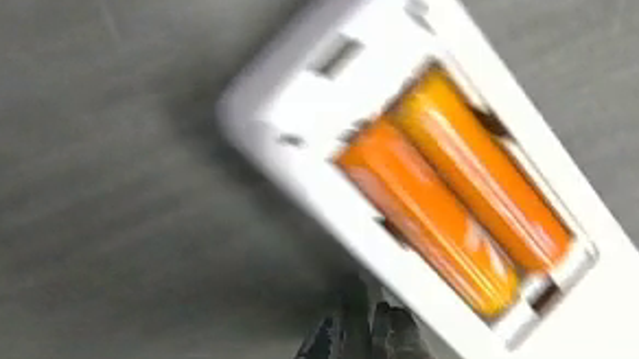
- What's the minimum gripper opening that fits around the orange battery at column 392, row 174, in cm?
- 1 centimeter or so.
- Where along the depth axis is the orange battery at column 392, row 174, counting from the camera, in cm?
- It's roughly 13 centimeters from the lens.
